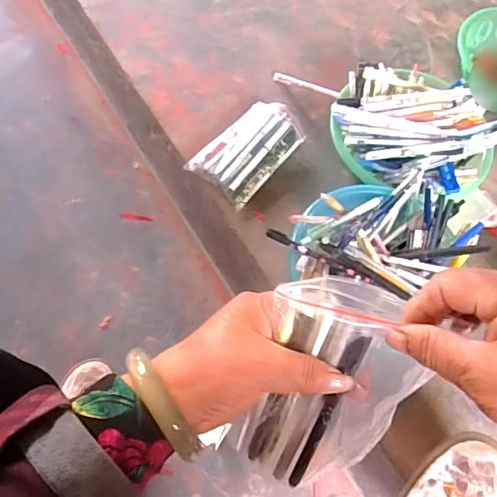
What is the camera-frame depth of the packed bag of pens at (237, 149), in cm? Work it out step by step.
Opposite edges: (286, 105), (213, 183)
True span across the view: about 15.7 cm
Apparent span = sqrt((286 - 213)^2 + (183 - 105)^2) = 107 px
Focal length: about 500 px
Distance = focal length * true span / apparent span = 500 * 15.7 / 107 = 73.4 cm
